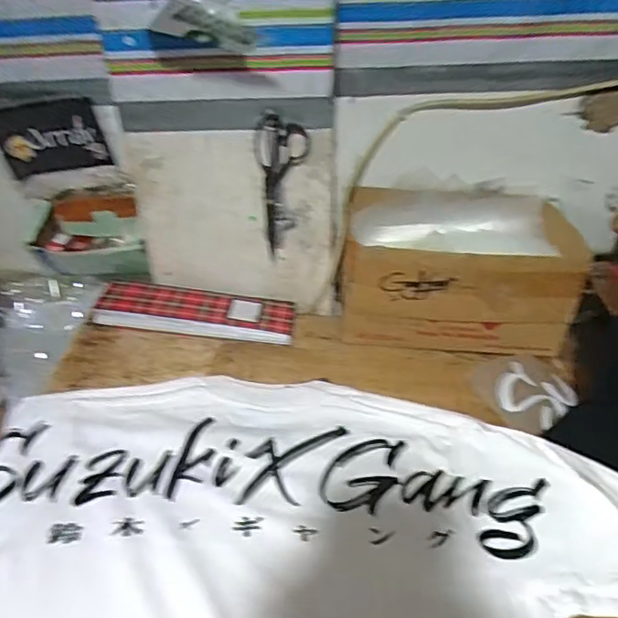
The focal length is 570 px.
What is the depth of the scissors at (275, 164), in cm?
87.4
